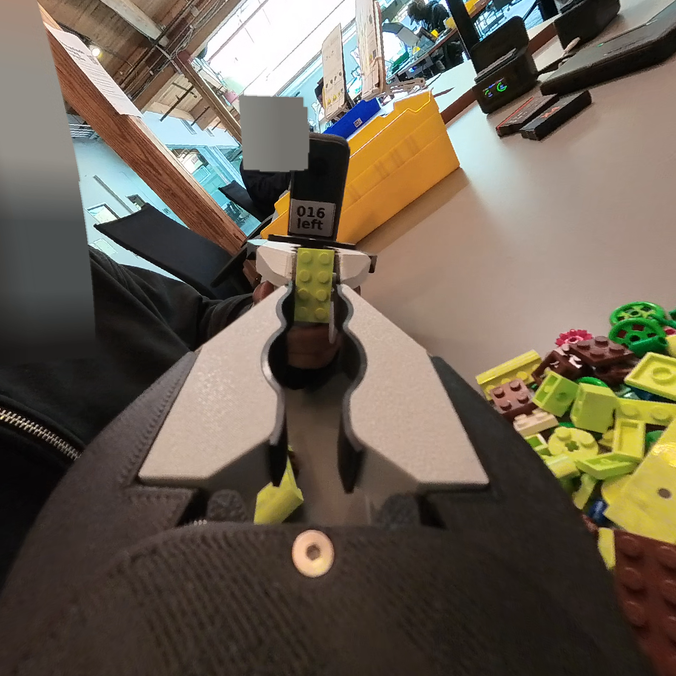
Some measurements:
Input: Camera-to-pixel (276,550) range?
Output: 5.2cm.
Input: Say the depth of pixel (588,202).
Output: 25.0cm.
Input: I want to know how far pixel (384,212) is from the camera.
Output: 47.8cm.
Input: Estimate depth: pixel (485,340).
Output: 22.0cm.
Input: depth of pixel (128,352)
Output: 27.2cm.
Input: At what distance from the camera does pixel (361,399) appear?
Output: 8.2cm.
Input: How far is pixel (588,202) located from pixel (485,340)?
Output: 13.3cm.
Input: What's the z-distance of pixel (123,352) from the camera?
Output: 26.9cm.
